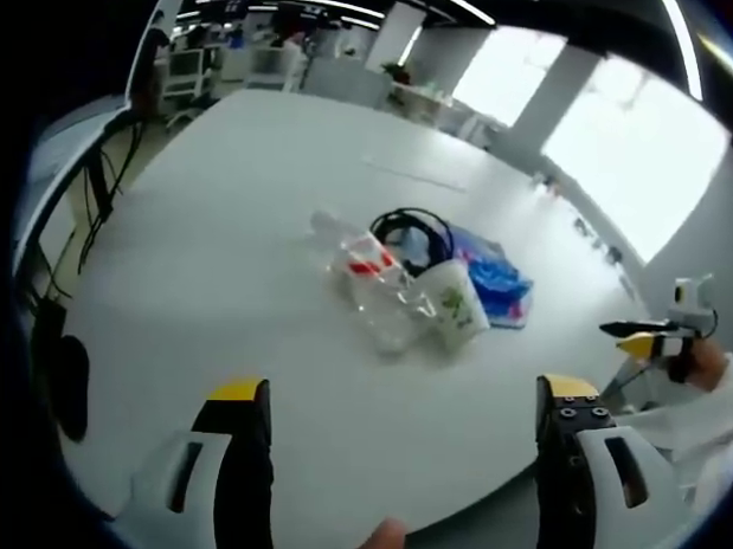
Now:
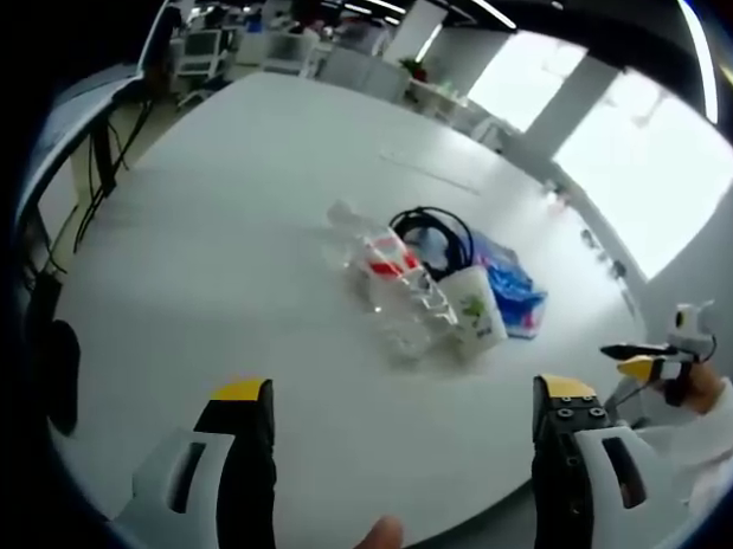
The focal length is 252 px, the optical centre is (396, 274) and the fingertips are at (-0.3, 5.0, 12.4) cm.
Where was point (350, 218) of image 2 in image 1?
[331, 223]
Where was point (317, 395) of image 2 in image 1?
[308, 393]
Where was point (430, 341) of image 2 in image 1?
[414, 335]
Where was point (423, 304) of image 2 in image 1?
[400, 299]
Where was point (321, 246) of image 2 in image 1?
[307, 253]
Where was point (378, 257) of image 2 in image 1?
[353, 258]
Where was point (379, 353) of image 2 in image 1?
[365, 350]
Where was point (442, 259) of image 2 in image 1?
[424, 256]
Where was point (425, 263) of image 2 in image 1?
[406, 260]
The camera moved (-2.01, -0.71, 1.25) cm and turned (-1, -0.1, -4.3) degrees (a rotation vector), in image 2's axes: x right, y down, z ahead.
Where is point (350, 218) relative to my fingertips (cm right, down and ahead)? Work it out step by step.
In image 1: (331, 223)
Lens distortion: too large to triangulate
Depth by eye ≈ 27.7 cm
Right of the camera ≈ -5.2 cm
Down from the camera ≈ -6.3 cm
Offset = (right, down, depth) − fingertips = (-5.2, -6.3, 27.7) − (-0.3, 5.0, 12.4) = (-4.9, -11.3, 15.3) cm
Between the fingers? no
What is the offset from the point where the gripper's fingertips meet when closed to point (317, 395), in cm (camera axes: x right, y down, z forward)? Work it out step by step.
In image 1: (308, 393)
Lens distortion: too large to triangulate
Depth by eye ≈ 17.6 cm
Right of the camera ≈ -6.2 cm
Down from the camera ≈ 9.6 cm
Offset = (right, down, depth) − fingertips = (-6.2, 9.6, 17.6) − (-0.3, 5.0, 12.4) = (-5.9, 4.6, 5.2) cm
Between the fingers? no
